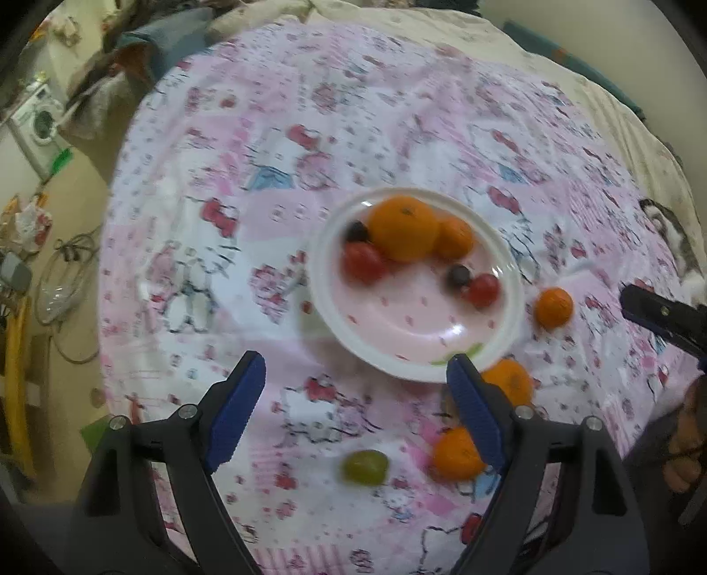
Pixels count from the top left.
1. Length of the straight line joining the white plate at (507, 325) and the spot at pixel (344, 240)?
164 mm
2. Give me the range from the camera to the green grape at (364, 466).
152 mm
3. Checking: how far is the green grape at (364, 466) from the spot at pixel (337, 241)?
183 mm
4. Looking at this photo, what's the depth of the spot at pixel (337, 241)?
239 mm
